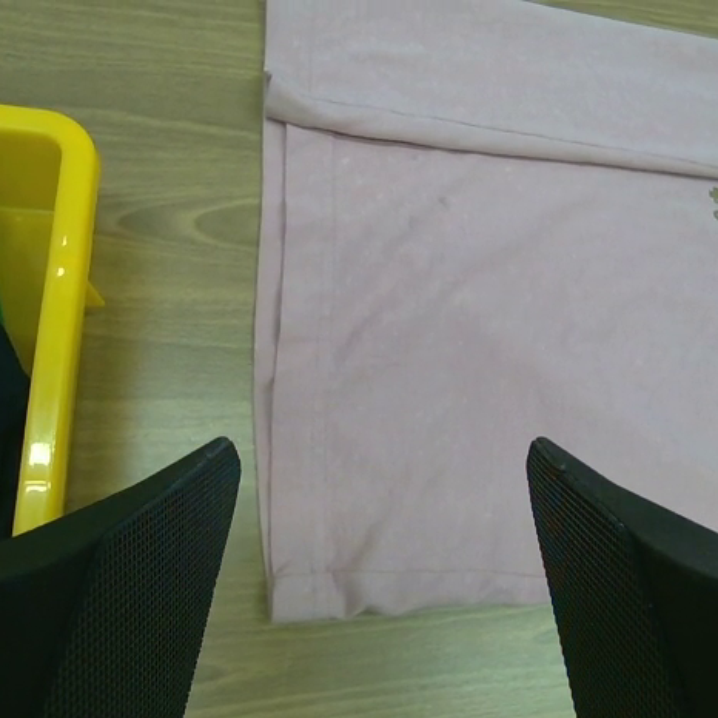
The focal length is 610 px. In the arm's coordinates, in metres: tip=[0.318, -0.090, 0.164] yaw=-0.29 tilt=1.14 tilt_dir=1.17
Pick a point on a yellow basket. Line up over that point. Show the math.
Yellow basket: at (33, 157)
Going straight down, the gripper lands at: (319, 492)
Offset right in the image ≈ -0.127 m
Offset up in the image ≈ 0.129 m
Image right, in the arm's axes = (cos(yaw), sin(yaw)) = (cos(-0.29), sin(-0.29)) = (0.958, -0.286)
Image up, in the arm's axes = (-sin(yaw), cos(yaw)) = (0.286, 0.958)
Move = offset right * image right + offset up * image up = -0.127 * (0.958, -0.286) + 0.129 * (0.286, 0.958) = (-0.085, 0.160) m
Target = tip + move = (0.318, -0.090) + (-0.085, 0.160) = (0.233, 0.070) m
Length of the move = sqrt((-0.085)^2 + 0.160^2) = 0.181 m
Already lined up (within 0.02 m)? 0.181 >= 0.02, so no
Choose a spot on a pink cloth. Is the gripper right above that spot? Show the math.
Pink cloth: at (577, 230)
Going straight down, the gripper lands at: (319, 492)
Offset right in the image ≈ 0.142 m
Offset up in the image ≈ 0.150 m
Image right, in the arm's axes = (cos(yaw), sin(yaw)) = (cos(-0.29), sin(-0.29)) = (0.958, -0.286)
Image up, in the arm's axes = (-sin(yaw), cos(yaw)) = (0.286, 0.958)
Move = offset right * image right + offset up * image up = 0.142 * (0.958, -0.286) + 0.150 * (0.286, 0.958) = (0.179, 0.103) m
Target = tip + move = (0.318, -0.090) + (0.179, 0.103) = (0.497, 0.013) m
Length of the move = sqrt(0.179^2 + 0.103^2) = 0.207 m
Lined up (within 0.02 m)? 0.207 >= 0.02, so no
